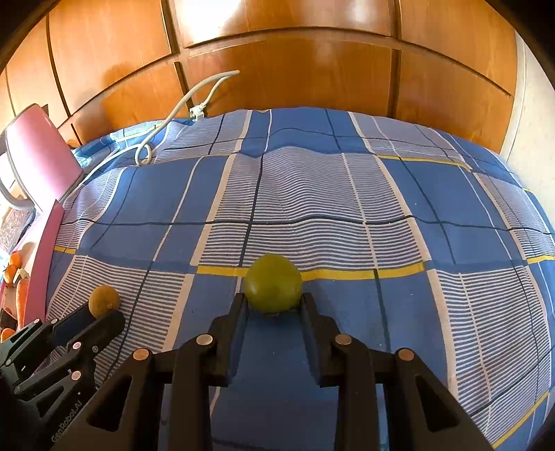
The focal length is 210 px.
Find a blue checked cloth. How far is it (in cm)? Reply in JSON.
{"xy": [413, 237], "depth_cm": 13.7}
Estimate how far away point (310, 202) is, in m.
0.177
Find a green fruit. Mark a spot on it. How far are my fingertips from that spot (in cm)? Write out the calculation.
Where the fingertips would meet: at (274, 300), depth ≈ 12.9 cm
Green fruit: at (272, 282), depth ≈ 10.9 cm
Forward = object depth − fingertip depth = 10.9 − 12.9 = -2.0 cm
Right of the fingertips ≈ -0.1 cm
Down from the fingertips ≈ -1.6 cm
Distance = √(forward² + right² + down²) = √((-2.0)² + (-0.1)² + (-1.6)²) = 2.6 cm
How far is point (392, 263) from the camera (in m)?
0.129
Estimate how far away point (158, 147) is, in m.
0.310
